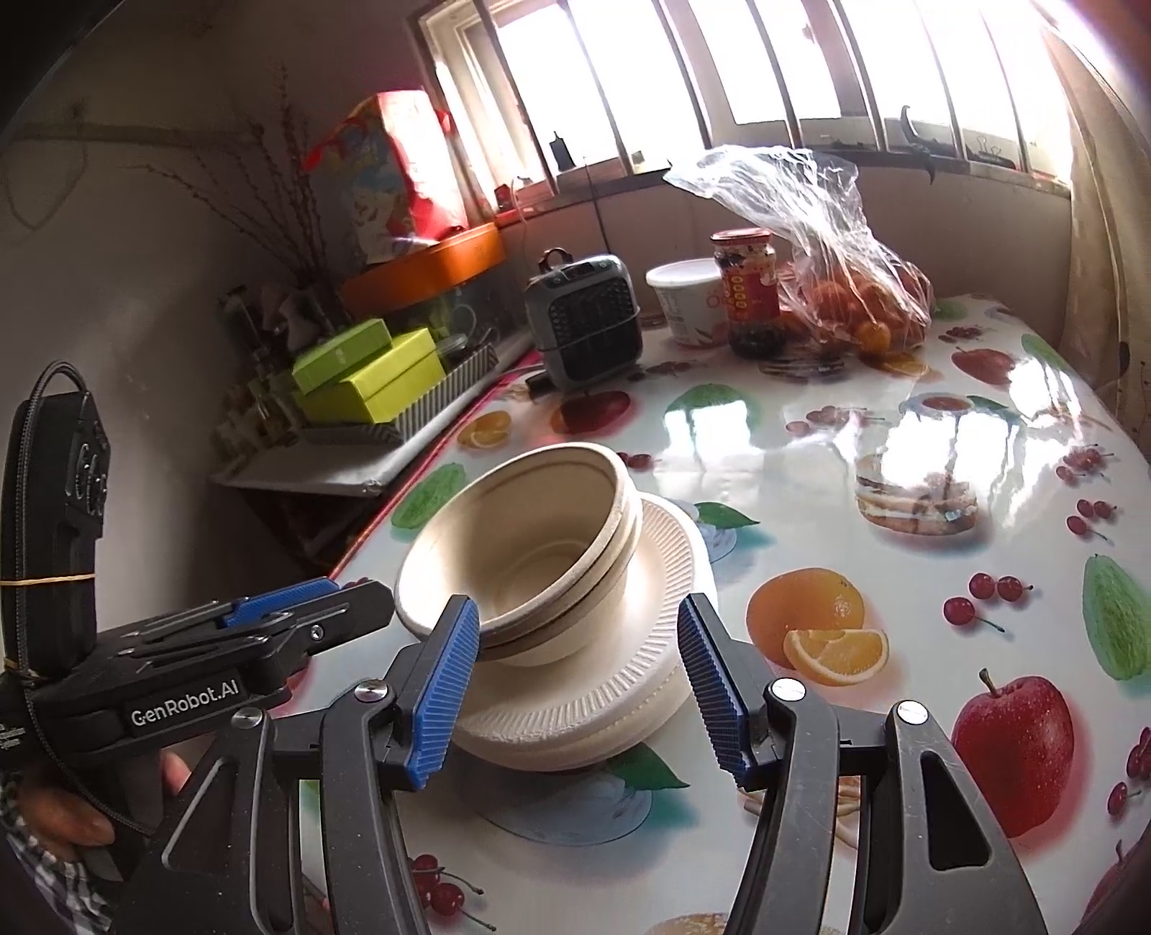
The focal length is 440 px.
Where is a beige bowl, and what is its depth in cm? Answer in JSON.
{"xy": [529, 537], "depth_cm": 25.8}
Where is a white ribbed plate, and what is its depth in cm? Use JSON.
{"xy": [573, 712], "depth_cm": 17.2}
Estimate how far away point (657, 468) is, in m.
0.334
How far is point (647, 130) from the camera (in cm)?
53.0
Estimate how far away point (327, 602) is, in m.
0.136
